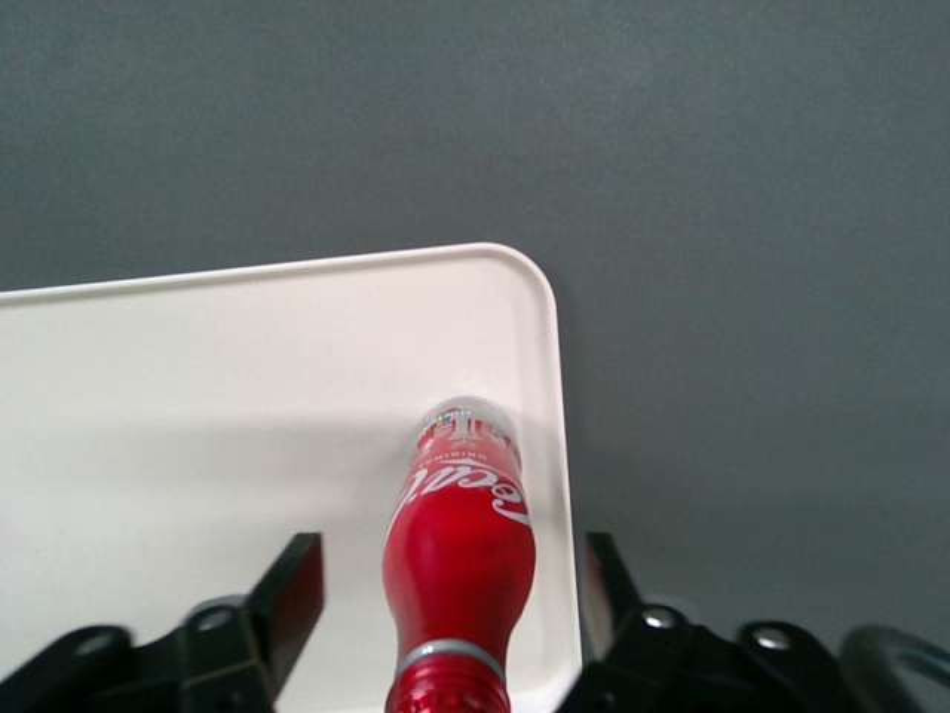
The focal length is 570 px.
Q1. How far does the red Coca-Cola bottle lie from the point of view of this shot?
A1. 14.9 cm.

